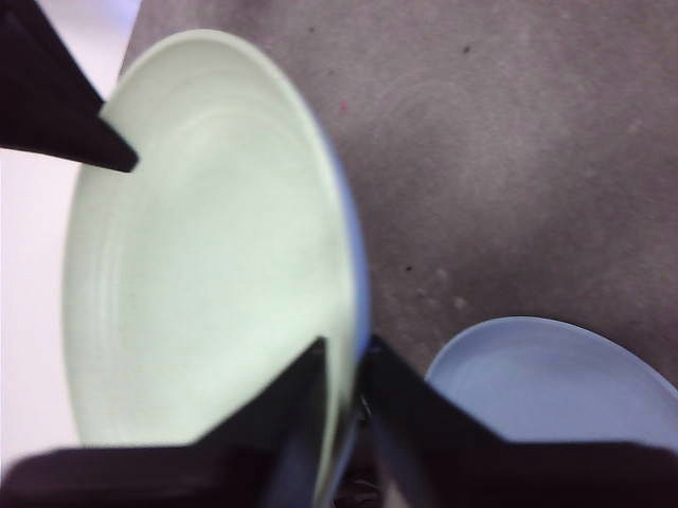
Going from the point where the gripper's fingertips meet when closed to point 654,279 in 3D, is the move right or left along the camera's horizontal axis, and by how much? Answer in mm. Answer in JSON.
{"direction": "right", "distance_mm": 162}

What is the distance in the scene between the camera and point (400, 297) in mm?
400

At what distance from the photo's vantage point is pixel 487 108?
319 mm

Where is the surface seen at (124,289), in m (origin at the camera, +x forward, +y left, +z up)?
(0.203, 0.093, -0.015)

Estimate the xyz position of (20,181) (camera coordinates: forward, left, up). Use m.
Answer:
(0.770, 0.520, 0.117)

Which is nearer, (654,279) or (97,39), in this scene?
(654,279)

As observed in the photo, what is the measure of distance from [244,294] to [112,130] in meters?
0.078

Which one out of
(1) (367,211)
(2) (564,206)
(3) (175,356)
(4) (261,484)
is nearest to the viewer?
(4) (261,484)

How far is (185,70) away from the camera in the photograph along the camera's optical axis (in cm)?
16.3

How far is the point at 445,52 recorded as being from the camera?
34.0cm

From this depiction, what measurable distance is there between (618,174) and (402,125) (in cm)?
16.5

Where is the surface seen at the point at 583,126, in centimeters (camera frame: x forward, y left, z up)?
(27.4, -13.4, 7.3)

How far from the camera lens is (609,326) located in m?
0.275

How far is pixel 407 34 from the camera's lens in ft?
1.198

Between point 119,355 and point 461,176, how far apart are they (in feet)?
0.802

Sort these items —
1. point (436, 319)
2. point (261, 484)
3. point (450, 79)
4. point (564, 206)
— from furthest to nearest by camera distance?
point (436, 319)
point (450, 79)
point (564, 206)
point (261, 484)

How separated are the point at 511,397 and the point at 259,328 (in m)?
0.226

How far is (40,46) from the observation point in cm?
15.0

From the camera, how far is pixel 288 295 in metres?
0.156

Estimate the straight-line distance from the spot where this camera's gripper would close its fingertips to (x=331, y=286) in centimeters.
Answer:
2.0

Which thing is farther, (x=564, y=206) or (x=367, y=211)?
(x=367, y=211)

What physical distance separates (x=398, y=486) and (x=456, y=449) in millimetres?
36

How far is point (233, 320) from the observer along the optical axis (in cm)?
17.1

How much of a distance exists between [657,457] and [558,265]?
10.10 inches

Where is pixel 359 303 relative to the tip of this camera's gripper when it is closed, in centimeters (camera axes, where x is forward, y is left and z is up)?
(-0.1, -0.4, 1.4)

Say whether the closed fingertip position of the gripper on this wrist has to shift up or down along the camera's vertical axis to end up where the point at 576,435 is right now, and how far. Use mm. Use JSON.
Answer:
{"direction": "down", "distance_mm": 83}

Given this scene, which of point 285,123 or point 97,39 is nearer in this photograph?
point 285,123
